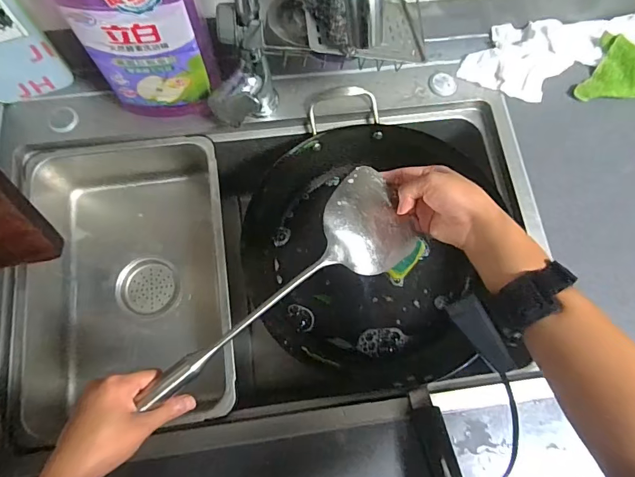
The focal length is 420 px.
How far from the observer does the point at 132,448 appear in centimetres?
33.9

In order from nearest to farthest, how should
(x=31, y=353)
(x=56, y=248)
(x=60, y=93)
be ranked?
(x=56, y=248)
(x=31, y=353)
(x=60, y=93)

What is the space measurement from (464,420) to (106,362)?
45.0 cm

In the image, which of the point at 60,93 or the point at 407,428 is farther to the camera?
the point at 60,93

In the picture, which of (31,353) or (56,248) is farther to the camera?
(31,353)

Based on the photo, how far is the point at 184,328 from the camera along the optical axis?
0.58 meters

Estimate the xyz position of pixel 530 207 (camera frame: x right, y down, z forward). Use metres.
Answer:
(0.274, -0.040, 0.540)

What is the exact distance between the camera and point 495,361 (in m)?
0.35

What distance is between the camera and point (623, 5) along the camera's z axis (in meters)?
0.60

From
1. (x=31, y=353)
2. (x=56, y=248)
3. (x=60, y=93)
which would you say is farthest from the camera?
(x=60, y=93)

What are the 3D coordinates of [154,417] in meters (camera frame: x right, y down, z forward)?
(-0.139, 0.152, 0.358)

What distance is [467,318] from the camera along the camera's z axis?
14.18 inches

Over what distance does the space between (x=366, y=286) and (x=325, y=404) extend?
166mm

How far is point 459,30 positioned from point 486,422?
0.54m

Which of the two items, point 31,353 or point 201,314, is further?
point 201,314

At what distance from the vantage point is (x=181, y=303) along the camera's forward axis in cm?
59.7

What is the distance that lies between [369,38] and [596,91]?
0.48m

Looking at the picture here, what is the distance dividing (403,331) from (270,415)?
0.20 meters

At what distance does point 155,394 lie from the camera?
36.6 centimetres

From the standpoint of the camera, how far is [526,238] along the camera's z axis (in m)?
0.34

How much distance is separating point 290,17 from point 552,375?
41.3cm

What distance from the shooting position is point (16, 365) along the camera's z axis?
472 millimetres

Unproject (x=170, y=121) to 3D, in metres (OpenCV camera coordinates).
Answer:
(-0.194, -0.154, 0.554)
